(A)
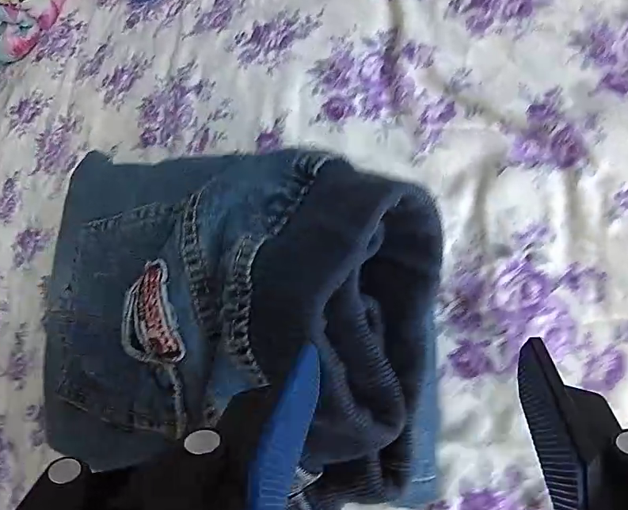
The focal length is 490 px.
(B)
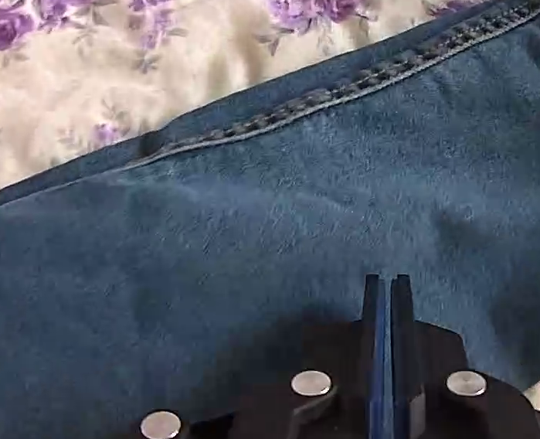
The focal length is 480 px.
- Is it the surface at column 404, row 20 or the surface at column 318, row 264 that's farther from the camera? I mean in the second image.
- The surface at column 404, row 20.
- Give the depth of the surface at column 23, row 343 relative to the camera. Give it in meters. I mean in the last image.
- About 0.117 m.
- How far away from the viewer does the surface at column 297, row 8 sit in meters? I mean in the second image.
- About 0.166 m.
